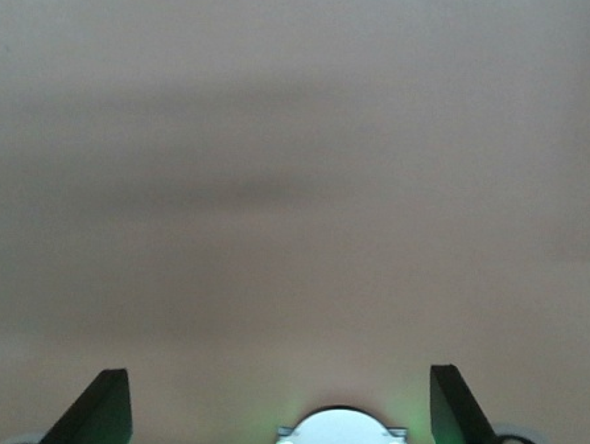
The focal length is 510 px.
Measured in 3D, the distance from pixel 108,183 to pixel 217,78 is 18.9 cm.
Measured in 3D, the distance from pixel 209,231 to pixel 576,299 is 46.7 cm.
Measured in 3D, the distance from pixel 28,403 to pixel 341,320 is 48.2 cm.
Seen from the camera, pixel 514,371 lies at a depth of 68.2 cm.
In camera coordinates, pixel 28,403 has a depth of 77.7 cm.
